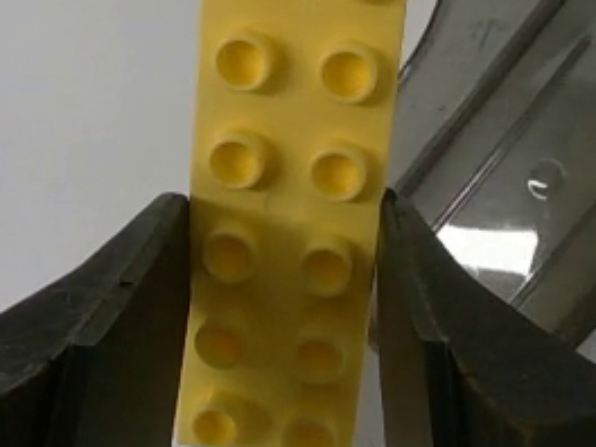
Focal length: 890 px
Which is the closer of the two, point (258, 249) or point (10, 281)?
point (258, 249)
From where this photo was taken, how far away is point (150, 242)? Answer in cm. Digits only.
12.0
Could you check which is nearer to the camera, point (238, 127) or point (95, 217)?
point (238, 127)
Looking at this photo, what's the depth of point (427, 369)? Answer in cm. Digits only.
8.1
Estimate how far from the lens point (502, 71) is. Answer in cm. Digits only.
25.4
